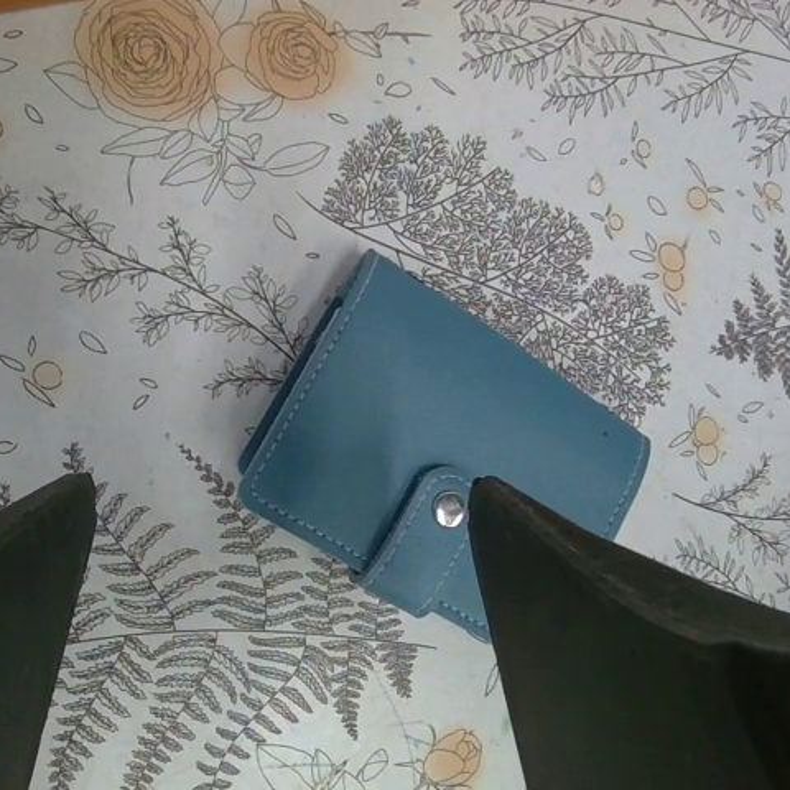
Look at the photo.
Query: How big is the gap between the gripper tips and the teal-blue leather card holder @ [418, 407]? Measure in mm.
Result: Roughly 57 mm
